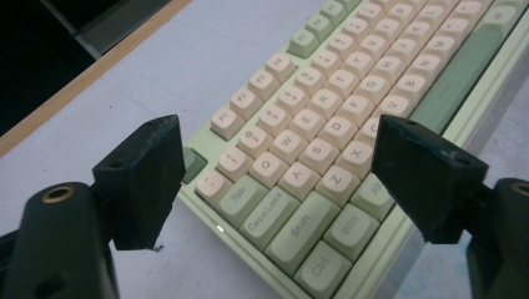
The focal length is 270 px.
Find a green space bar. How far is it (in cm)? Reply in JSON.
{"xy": [442, 102], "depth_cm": 14.7}
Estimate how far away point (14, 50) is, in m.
1.220
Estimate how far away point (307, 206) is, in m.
0.137
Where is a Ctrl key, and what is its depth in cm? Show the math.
Pixel: (320, 274)
Endpoints: (306, 259), (338, 284)
Size in pixels = √((338 − 306)² + (284 − 259)²) = 41 px
True size ≈ 1.7 cm
Distance = focal length × true size ÷ size in pixels = 270 × 1.7 ÷ 41 = 11.2 cm
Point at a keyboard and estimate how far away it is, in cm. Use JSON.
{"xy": [413, 59], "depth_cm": 17.5}
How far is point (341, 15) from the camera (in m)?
0.208
